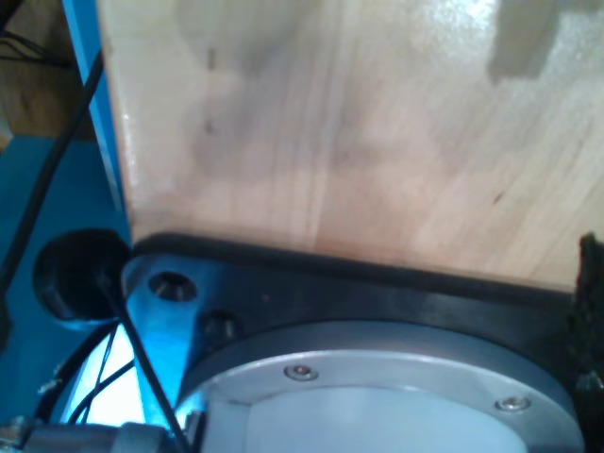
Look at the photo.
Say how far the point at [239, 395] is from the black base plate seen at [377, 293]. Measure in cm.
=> 5
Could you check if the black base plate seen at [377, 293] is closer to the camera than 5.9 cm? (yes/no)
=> no
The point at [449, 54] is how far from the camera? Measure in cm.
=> 9
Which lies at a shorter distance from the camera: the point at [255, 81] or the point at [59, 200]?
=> point at [255, 81]
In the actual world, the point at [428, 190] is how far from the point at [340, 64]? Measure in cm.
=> 3
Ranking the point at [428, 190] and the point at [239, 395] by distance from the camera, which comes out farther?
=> point at [239, 395]
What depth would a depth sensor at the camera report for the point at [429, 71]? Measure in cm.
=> 9
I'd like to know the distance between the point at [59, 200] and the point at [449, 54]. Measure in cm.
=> 110
